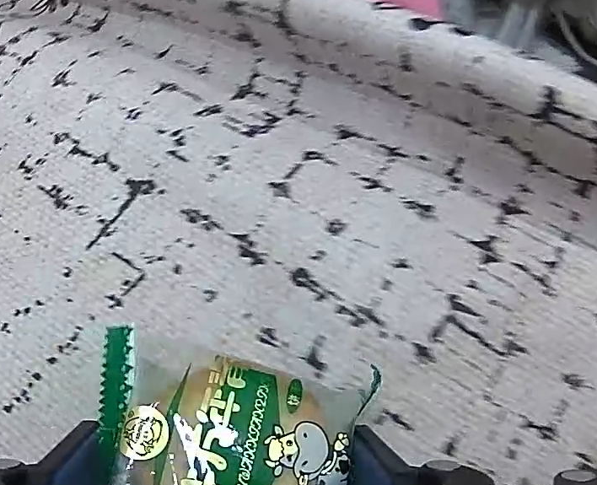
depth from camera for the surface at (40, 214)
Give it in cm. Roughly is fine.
About 20 centimeters
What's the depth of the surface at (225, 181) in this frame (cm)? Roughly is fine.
About 20 centimeters
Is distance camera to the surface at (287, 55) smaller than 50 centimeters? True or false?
True
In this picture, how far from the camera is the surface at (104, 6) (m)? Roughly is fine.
About 0.25 meters
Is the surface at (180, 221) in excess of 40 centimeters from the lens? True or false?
False
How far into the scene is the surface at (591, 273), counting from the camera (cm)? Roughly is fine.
About 18 centimeters
